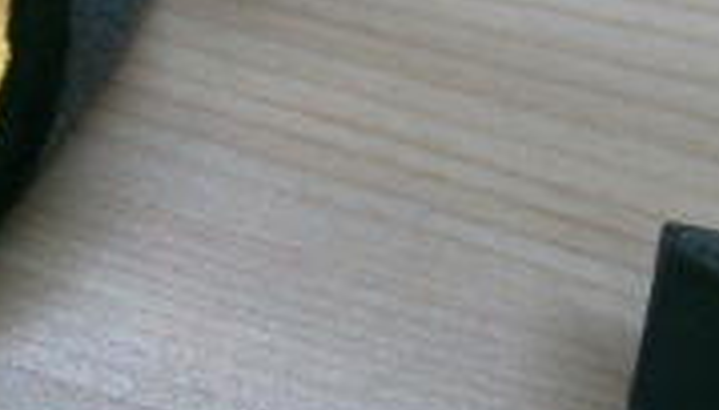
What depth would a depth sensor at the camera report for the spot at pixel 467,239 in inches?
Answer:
4.6 in
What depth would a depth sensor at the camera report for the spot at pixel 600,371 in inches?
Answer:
4.4 in
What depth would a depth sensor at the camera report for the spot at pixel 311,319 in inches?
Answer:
4.2 in
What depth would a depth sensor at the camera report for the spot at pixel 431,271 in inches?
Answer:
4.5 in
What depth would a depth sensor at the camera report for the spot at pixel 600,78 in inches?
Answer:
5.2 in
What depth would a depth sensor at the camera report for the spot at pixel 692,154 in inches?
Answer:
5.0 in
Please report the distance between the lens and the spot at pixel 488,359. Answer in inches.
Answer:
4.3 in
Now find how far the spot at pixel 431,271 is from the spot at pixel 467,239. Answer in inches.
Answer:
0.3 in
